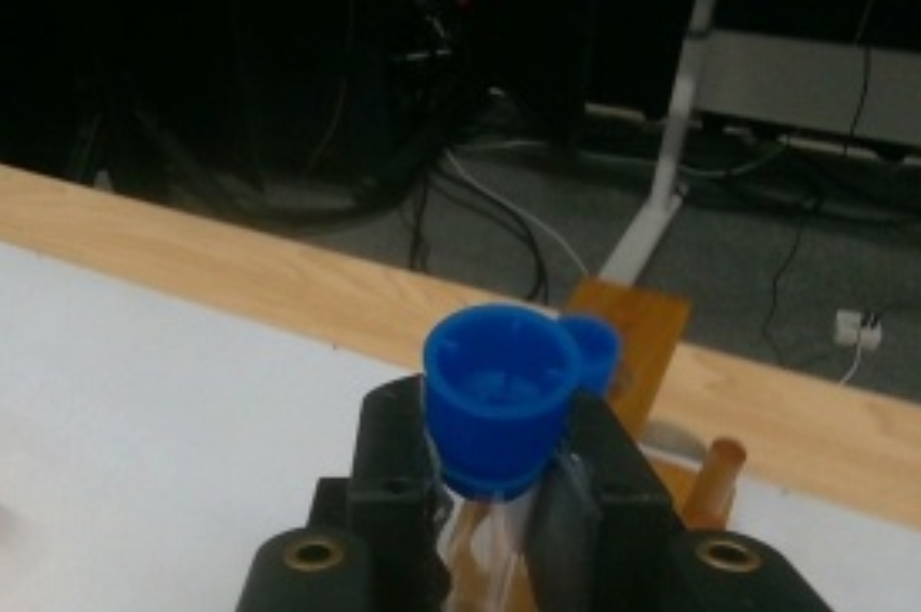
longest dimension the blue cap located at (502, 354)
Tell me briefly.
The real-world length of the blue cap located at (502, 354) comes to approximately 0.021 m.
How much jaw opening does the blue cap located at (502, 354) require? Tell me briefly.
The breadth of the blue cap located at (502, 354) is about 0.014 m.
